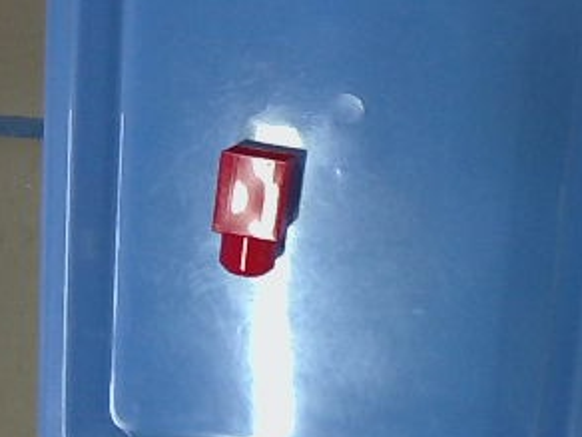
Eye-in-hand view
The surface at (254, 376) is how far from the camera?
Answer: approximately 45.2 centimeters
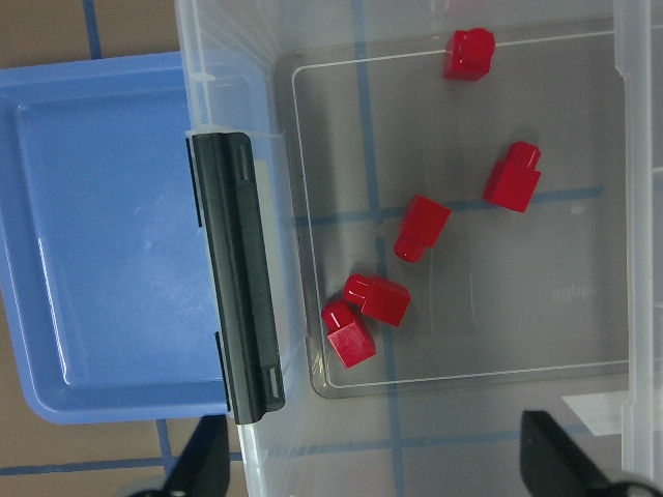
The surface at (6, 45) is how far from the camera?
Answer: approximately 43.6 centimeters
